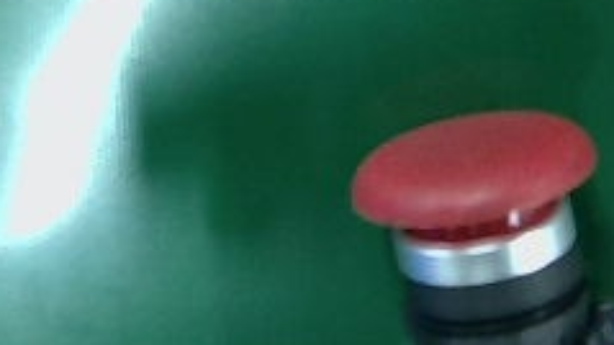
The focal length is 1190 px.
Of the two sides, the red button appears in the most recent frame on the right.
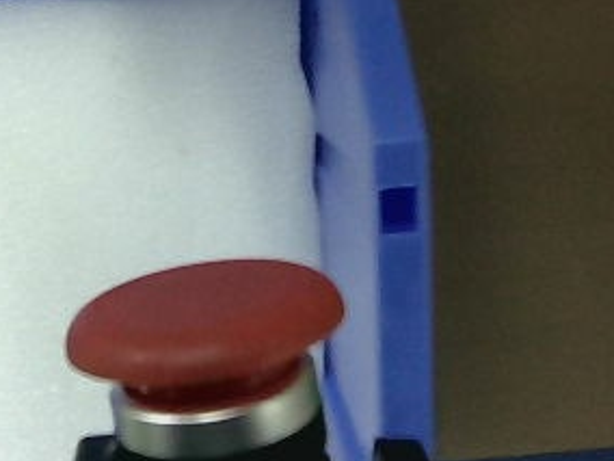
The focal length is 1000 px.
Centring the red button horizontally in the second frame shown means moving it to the right.
